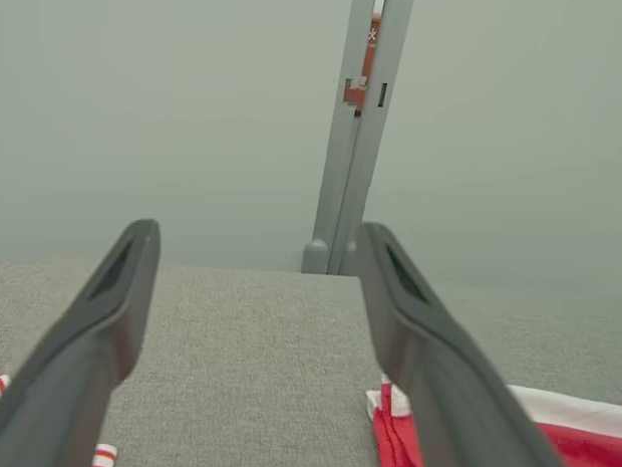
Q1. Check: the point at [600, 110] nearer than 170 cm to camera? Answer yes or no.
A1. Yes.

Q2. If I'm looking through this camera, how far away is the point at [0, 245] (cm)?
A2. Roughly 70.4 cm from the viewpoint.

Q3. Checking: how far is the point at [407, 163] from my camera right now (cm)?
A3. The camera is 77.2 cm from the point at [407, 163].

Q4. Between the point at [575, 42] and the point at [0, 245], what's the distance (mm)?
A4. ~902 mm

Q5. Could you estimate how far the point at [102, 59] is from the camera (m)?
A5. The camera is 0.618 m from the point at [102, 59].

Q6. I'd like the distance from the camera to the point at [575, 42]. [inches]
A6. Depth: 28.8 in.

